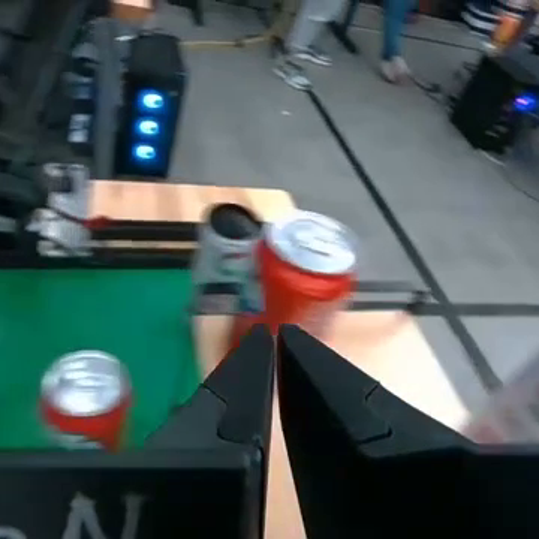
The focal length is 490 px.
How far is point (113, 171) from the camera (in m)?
2.11
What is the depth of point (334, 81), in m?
3.53
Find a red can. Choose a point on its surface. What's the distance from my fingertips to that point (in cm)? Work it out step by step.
Where the fingertips would meet: pixel (283, 347), depth ≈ 10.9 cm
Red can: pixel (84, 387), depth ≈ 34.6 cm
Ahead = object depth − fingertip depth = 34.6 − 10.9 = 23.7 cm
Right of the fingertips ≈ -11.9 cm
Down from the fingertips ≈ 6.9 cm
Total distance = √(ahead² + right² + down²) = √(23.7² + (-11.9)² + 6.9²) = 27.4 cm
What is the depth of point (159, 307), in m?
0.57
